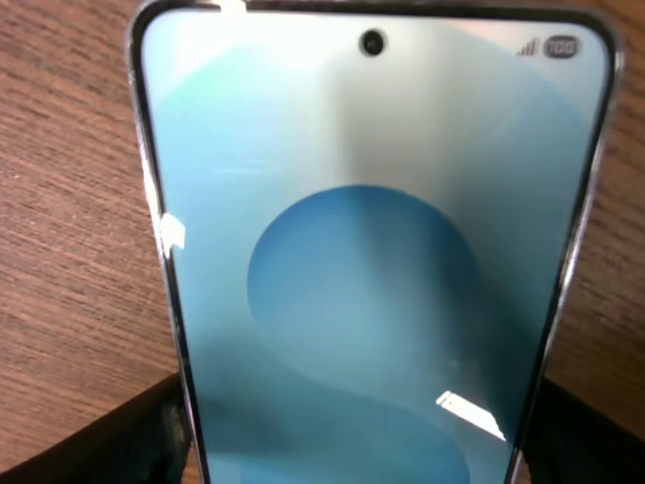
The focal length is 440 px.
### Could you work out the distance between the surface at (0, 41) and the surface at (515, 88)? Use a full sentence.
In the real scene, the surface at (0, 41) and the surface at (515, 88) are separated by 8.2 cm, point to point.

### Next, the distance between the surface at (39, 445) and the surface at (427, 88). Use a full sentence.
Measured in 3D, the distance from the surface at (39, 445) to the surface at (427, 88) is 12.1 cm.

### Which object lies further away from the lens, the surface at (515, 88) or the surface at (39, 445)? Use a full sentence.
Of the pair the surface at (515, 88) and the surface at (39, 445), the one farther out is the surface at (39, 445).

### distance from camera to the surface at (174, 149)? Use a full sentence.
Measured from the camera, the surface at (174, 149) is 7.3 cm away.

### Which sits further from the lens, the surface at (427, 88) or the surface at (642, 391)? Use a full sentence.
Between the surface at (427, 88) and the surface at (642, 391), the one that lies farther from the camera is the surface at (642, 391).

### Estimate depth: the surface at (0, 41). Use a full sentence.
The surface at (0, 41) appears at a camera distance of 7.4 cm.

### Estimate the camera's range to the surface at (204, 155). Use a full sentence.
The range from the camera to the surface at (204, 155) is 7.2 cm.

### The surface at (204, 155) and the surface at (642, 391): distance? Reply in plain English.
Straight-line distance, the surface at (204, 155) to the surface at (642, 391): 10.4 cm.

